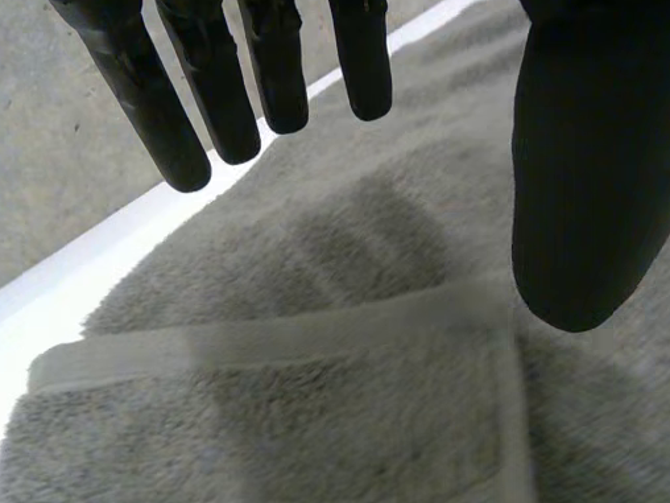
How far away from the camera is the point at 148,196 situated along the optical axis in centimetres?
61.4

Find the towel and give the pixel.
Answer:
[282,442]

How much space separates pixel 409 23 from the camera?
0.715 metres

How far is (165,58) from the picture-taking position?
604 millimetres

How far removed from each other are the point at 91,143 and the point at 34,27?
12.6cm

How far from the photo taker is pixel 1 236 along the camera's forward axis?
58.3cm

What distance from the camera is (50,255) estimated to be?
23.75 inches

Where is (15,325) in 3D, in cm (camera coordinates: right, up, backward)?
(-28.6, -6.6, -47.5)

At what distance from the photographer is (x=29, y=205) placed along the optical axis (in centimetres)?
58.6

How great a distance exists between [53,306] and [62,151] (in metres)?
0.206

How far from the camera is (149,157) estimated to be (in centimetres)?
62.5

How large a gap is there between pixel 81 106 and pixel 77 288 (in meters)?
0.225

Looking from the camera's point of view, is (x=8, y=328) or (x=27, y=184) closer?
(x=8, y=328)

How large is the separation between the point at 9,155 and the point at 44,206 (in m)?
0.063

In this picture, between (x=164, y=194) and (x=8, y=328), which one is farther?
(x=164, y=194)

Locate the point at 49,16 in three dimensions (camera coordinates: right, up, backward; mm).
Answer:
(-298, 246, -551)

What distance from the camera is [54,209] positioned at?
597mm
